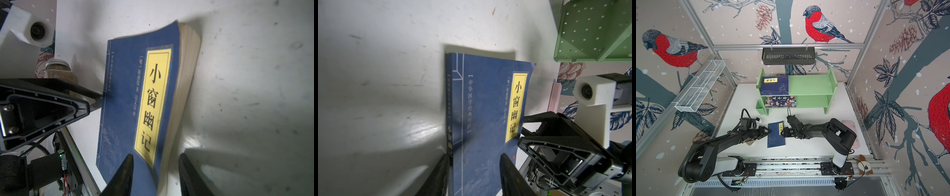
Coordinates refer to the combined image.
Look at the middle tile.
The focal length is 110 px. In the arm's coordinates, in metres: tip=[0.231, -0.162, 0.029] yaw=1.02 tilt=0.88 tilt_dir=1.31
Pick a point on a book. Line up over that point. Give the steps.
Book: pixel (484, 110)
Spot straight below the gripper: (464, 153)
Offset right in the image: about 0.025 m
Offset up in the image: about 0.033 m
Image right, in the arm's axes = (cos(yaw), sin(yaw)) = (cos(1.02), sin(1.02)) = (0.523, 0.852)
Image up, in the arm's axes = (-sin(yaw), cos(yaw)) = (-0.852, 0.523)
Move = offset right * image right + offset up * image up = 0.025 * (0.523, 0.852) + 0.033 * (-0.852, 0.523) = (-0.015, 0.039) m
Target = tip + move = (0.231, -0.162) + (-0.015, 0.039) = (0.216, -0.123) m
Distance to move = sqrt((-0.015)^2 + 0.039^2) = 0.042 m
Lined up before the move (within 0.02 m)? 0.042 >= 0.02, so no
